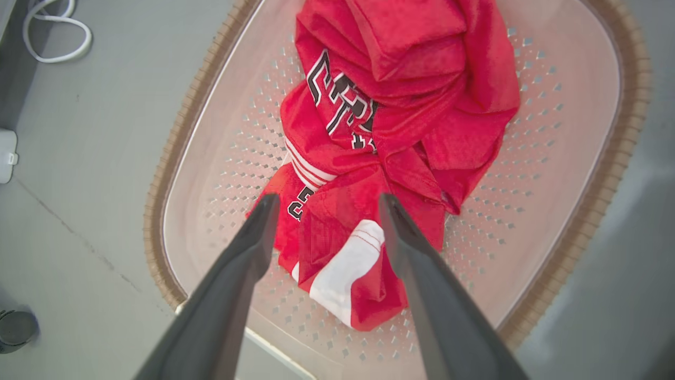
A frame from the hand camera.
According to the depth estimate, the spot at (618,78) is 127 mm from the camera.
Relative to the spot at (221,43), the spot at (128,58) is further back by 200 mm.
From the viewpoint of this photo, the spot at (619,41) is 124 mm away.
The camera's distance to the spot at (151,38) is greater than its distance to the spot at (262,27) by 176 mm.
